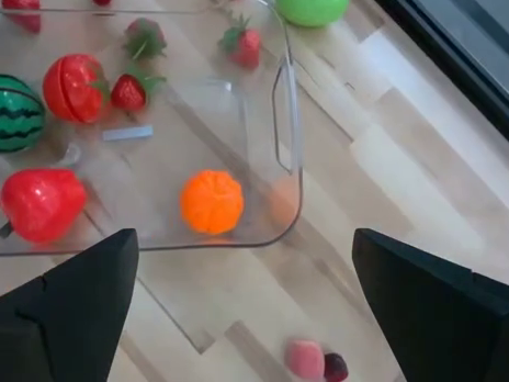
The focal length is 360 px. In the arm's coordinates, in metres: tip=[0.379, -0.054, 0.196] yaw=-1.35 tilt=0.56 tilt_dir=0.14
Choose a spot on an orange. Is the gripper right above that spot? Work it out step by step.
Orange: at (211, 201)
Spot straight below the gripper: (222, 253)
Error right in the picture ≈ -0.012 m
Error up in the picture ≈ 0.039 m
Picture right, in the arm's axes = (cos(yaw), sin(yaw)) = (cos(-1.35), sin(-1.35)) = (0.219, -0.976)
Picture up, in the arm's axes = (-sin(yaw), cos(yaw)) = (0.976, 0.219)
Move = error right × picture right + error up × picture up = -0.012 × (0.219, -0.976) + 0.039 × (0.976, 0.219) = (0.035, 0.020) m
New position = tip + move = (0.379, -0.054) + (0.035, 0.020) = (0.414, -0.034) m
Length of the move = √(0.035² + 0.020²) = 0.040 m
Lined up (within 0.02 m)? 0.040 ≥ 0.02, so no
